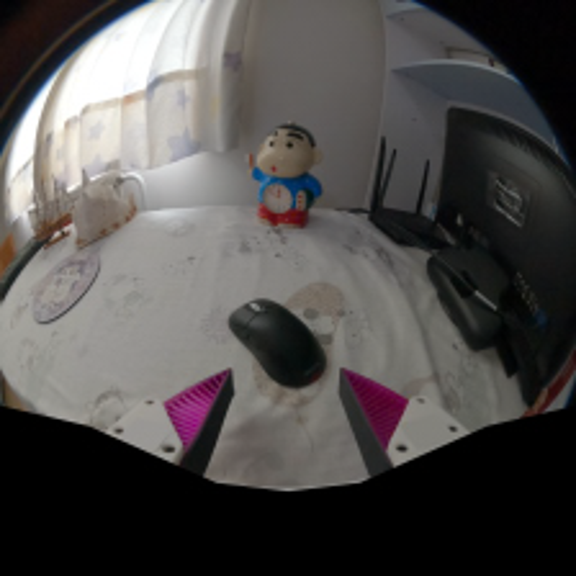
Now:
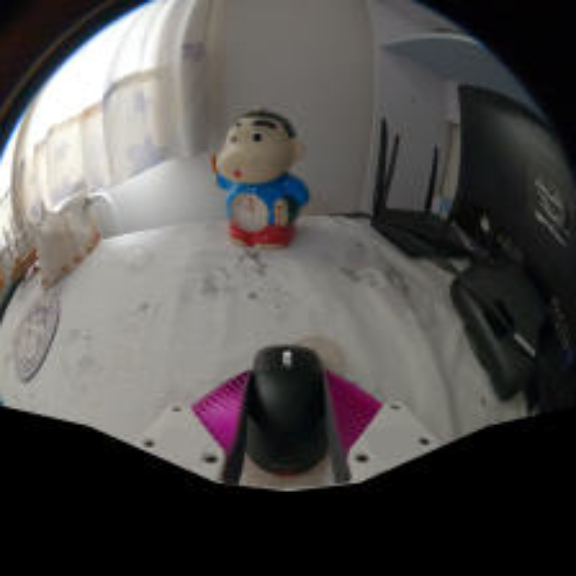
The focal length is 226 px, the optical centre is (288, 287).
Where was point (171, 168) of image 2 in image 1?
[203, 160]
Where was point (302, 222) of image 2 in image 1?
[314, 212]
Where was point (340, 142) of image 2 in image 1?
[349, 151]
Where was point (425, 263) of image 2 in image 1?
[409, 248]
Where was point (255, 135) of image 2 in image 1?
[288, 143]
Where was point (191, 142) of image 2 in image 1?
[225, 140]
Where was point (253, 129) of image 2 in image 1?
[287, 139]
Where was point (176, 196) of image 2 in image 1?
[204, 185]
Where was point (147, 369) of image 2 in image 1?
[197, 296]
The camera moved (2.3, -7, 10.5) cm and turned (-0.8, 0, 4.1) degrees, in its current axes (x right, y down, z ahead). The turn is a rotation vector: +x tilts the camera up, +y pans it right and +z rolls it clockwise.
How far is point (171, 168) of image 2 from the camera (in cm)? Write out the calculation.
Same point in image 1: (203, 160)
Lens distortion: too large to triangulate
Depth ≈ 52.5 cm
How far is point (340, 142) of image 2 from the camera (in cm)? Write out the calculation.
Same point in image 1: (349, 151)
Lens distortion: too large to triangulate
Depth ≈ 52.3 cm
